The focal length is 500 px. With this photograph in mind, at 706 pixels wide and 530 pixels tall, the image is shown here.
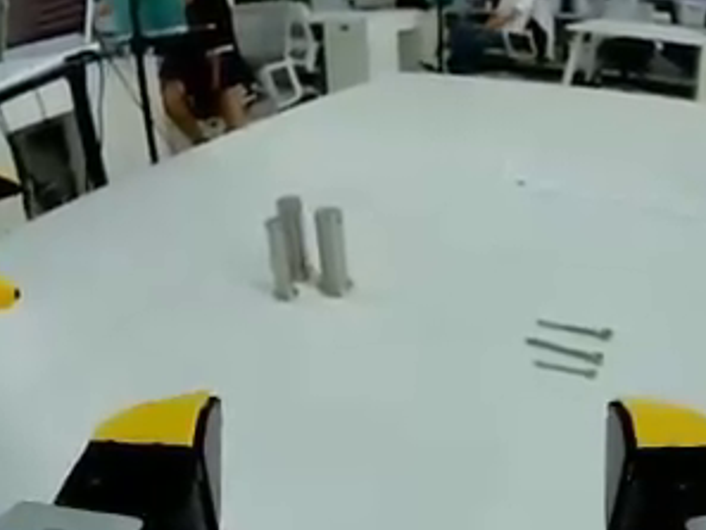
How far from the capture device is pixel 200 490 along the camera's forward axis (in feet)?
0.37

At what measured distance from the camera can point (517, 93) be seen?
92.7 cm

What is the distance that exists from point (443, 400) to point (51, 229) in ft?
1.54

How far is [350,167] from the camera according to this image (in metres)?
0.61

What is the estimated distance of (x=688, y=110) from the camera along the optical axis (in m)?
0.79

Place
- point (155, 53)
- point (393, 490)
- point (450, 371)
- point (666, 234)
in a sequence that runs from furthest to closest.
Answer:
point (155, 53), point (666, 234), point (450, 371), point (393, 490)

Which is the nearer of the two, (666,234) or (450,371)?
(450,371)

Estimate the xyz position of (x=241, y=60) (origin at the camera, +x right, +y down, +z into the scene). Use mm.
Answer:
(-571, -997, 2313)

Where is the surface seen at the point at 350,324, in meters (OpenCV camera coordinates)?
(-0.002, 0.041, 0.346)

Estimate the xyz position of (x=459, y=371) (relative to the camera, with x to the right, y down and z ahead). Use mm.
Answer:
(64, 66, 297)

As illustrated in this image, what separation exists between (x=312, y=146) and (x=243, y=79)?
73.79 inches

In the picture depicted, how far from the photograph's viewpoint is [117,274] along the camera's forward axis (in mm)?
418

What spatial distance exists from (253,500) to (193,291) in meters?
0.20

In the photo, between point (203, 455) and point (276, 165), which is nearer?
point (203, 455)

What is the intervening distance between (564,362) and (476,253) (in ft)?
0.48

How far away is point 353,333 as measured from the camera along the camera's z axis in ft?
1.10

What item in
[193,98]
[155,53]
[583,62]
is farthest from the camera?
[583,62]

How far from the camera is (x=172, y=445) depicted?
122mm

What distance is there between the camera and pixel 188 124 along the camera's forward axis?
7.398ft

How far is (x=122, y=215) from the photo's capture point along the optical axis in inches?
20.68

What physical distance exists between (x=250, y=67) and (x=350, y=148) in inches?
77.37

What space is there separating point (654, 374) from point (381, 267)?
0.22 metres

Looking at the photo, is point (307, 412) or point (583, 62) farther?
point (583, 62)
